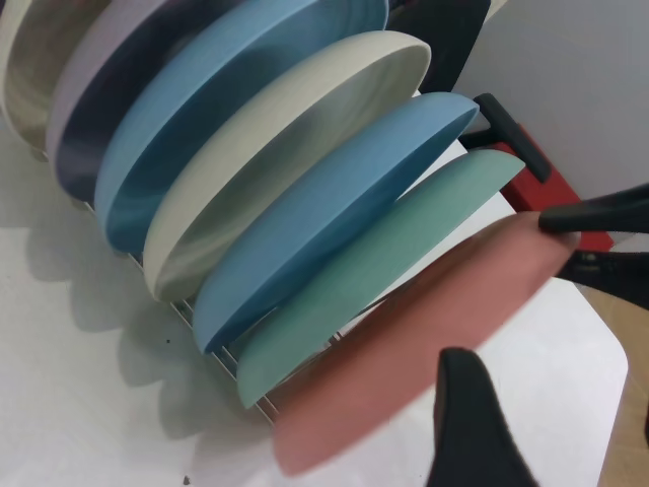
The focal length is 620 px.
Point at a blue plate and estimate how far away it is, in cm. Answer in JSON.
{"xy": [357, 183], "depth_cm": 26.6}
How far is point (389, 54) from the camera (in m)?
0.297
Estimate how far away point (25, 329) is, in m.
0.331
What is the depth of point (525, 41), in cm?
180.4
